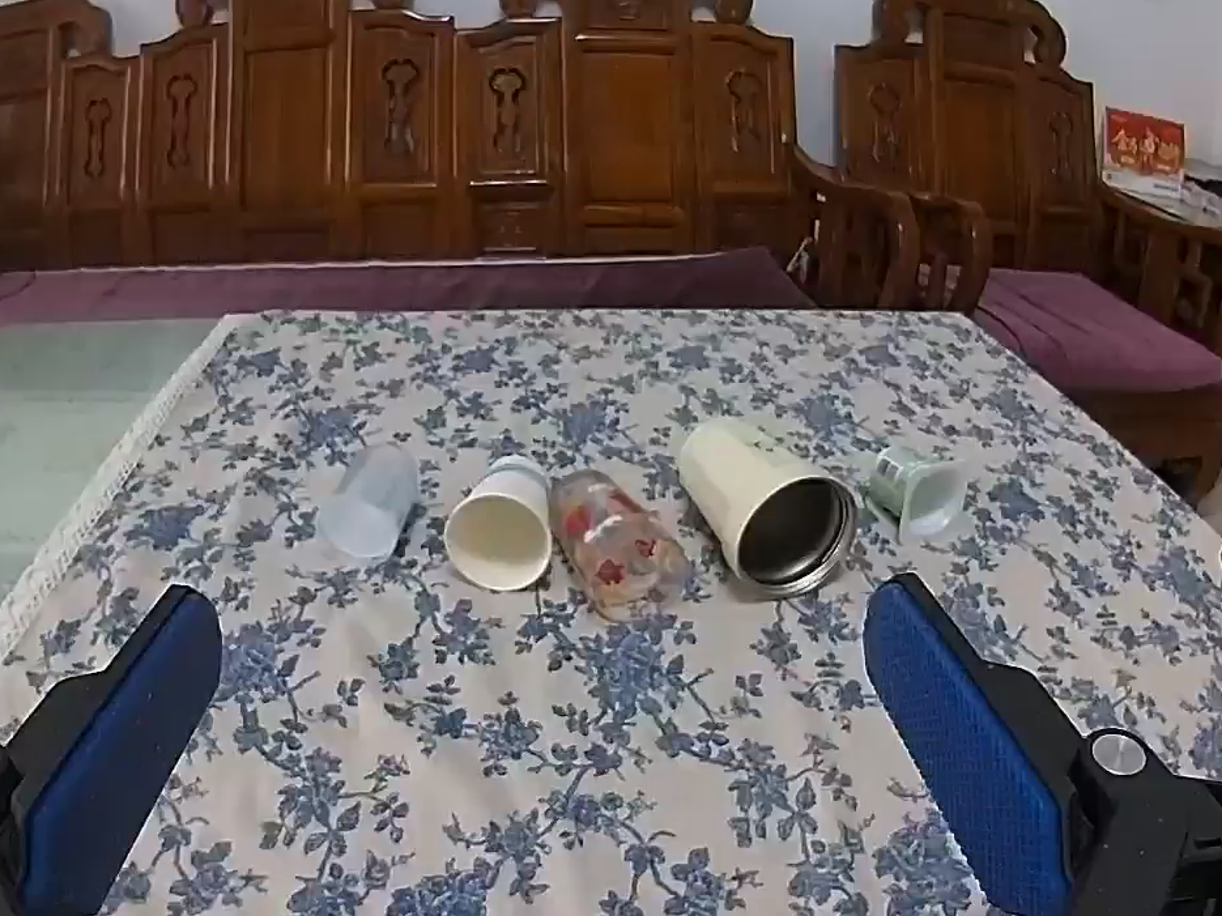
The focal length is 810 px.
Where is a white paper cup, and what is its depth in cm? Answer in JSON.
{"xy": [502, 529], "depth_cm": 50.7}
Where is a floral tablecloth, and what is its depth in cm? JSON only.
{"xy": [548, 782], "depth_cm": 37.3}
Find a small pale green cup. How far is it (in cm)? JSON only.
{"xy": [920, 490], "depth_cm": 54.7}
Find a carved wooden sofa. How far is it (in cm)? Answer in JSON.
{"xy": [417, 154], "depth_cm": 157.4}
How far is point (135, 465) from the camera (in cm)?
64.1
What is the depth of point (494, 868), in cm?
32.2
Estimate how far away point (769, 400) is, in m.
0.78
